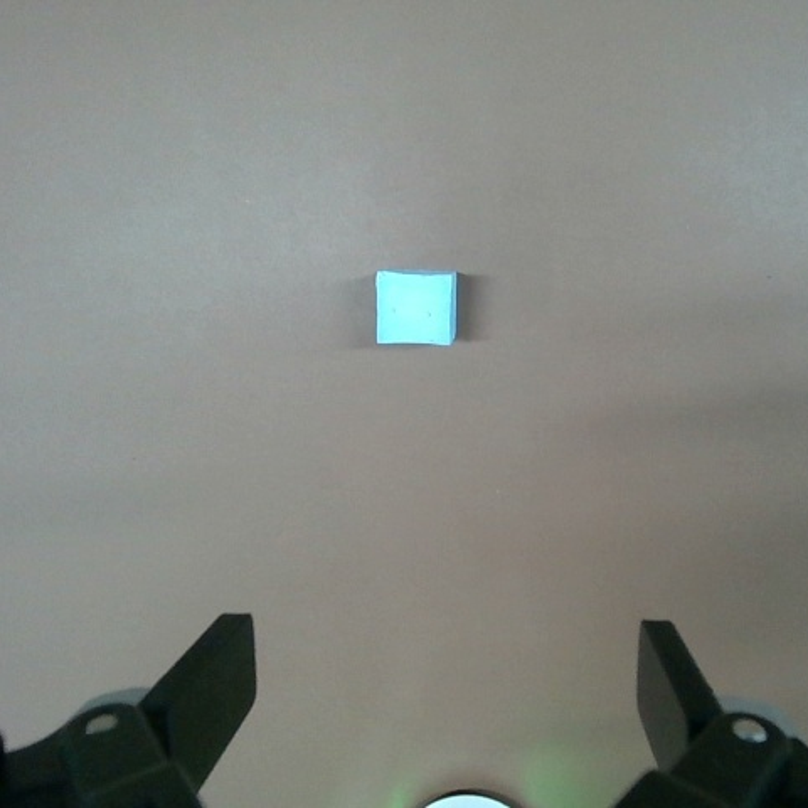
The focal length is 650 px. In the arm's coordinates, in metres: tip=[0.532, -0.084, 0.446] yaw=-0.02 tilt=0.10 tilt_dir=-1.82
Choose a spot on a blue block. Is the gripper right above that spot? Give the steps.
Blue block: at (418, 302)
Going straight down, the gripper lands at: (488, 389)
Error right in the image ≈ -0.055 m
Error up in the image ≈ 0.082 m
Image right, in the arm's axes = (cos(yaw), sin(yaw)) = (cos(-0.02), sin(-0.02)) = (1.000, -0.020)
Image up, in the arm's axes = (-sin(yaw), cos(yaw)) = (0.020, 1.000)
Move = error right * image right + error up * image up = -0.055 * (1.000, -0.020) + 0.082 * (0.020, 1.000) = (-0.053, 0.083) m
Target = tip + move = (0.532, -0.084) + (-0.053, 0.083) = (0.479, -0.001) m
Distance to move = sqrt((-0.053)^2 + 0.083^2) = 0.098 m
Lined up (within 0.02 m)? 0.098 >= 0.02, so no
